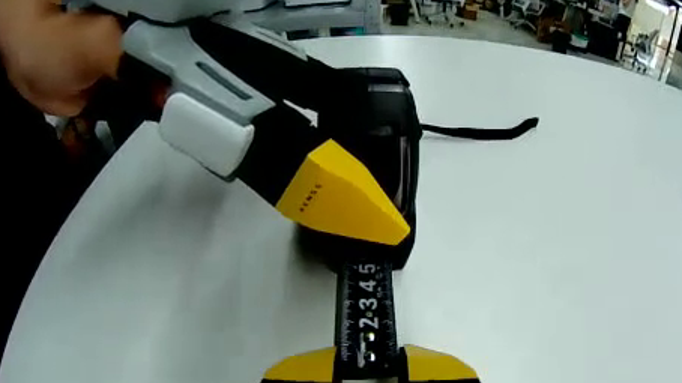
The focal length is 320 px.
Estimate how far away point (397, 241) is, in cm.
12.3
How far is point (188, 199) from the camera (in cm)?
19.9
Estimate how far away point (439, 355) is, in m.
0.094
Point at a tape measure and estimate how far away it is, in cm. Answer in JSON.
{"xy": [365, 338], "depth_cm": 11.3}
